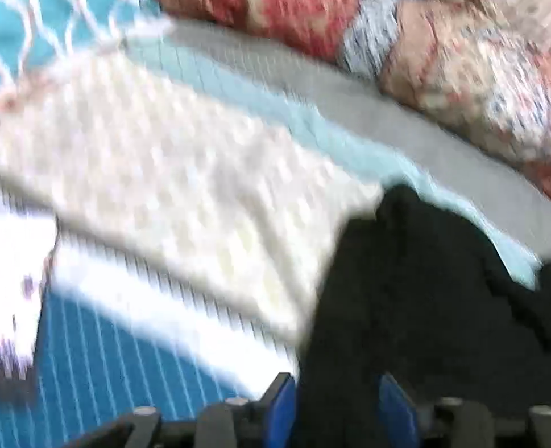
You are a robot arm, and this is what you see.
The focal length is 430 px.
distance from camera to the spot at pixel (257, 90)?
Close to 57.0 cm.
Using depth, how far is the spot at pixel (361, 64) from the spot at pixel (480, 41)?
Around 33.6 cm.
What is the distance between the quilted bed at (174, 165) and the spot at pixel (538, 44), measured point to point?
The distance is about 129.6 cm.
